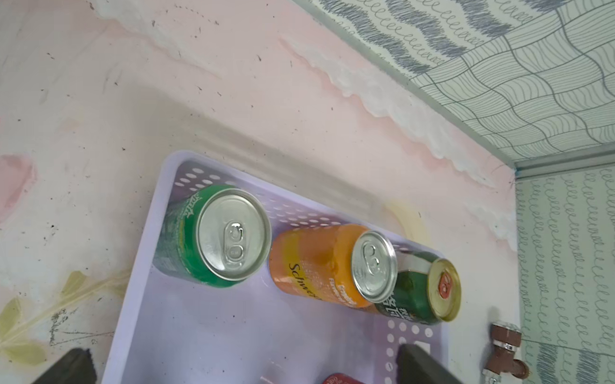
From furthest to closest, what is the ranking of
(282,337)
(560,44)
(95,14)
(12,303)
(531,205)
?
(531,205) > (560,44) > (282,337) > (95,14) > (12,303)

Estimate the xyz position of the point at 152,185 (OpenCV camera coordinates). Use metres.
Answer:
(-0.145, -0.006, 0.273)

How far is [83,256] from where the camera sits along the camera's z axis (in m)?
0.23

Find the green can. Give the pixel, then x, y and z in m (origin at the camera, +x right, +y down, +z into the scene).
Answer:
[213, 238], at (-0.059, 0.027, 0.192)

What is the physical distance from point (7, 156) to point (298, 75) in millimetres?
325

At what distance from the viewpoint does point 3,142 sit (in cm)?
20.4

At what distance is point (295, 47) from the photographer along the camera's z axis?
16.53 inches

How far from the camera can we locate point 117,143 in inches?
10.15

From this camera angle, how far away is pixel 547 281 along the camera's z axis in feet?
2.47

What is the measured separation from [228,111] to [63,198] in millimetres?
182

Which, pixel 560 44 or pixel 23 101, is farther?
pixel 560 44

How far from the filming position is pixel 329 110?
0.45 meters

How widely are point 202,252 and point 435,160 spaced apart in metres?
0.50

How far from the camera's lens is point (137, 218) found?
0.855 feet

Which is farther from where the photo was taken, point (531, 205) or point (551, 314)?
point (531, 205)

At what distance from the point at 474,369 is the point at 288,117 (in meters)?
0.47

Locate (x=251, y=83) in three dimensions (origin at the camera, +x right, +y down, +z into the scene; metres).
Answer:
(-0.068, -0.120, 0.366)

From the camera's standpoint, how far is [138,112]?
0.27 meters
